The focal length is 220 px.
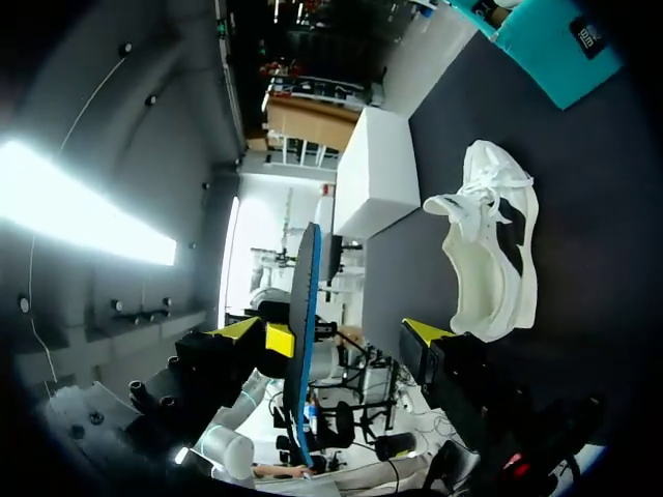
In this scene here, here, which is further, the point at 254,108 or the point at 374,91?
the point at 254,108

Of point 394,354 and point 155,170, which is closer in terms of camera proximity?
point 394,354

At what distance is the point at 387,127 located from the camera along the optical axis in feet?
1.76

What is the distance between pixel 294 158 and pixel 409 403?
16.787 feet

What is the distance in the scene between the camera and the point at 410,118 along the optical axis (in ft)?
1.83

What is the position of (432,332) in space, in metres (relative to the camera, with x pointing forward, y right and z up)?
(0.089, 0.046, -0.042)

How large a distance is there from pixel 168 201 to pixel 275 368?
3815 millimetres

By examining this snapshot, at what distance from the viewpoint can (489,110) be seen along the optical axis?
262 mm

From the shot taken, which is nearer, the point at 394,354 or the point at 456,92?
the point at 456,92

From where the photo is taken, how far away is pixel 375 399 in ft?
5.36

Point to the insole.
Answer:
(308,312)

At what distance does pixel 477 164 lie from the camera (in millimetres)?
250

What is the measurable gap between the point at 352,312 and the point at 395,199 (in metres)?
3.12

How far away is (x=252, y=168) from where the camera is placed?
15.827 ft

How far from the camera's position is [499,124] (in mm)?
246

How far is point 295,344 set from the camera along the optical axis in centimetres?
16.5

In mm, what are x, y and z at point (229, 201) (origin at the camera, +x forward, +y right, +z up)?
(4470, -2324, 960)

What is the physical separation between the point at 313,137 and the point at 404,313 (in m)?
3.56
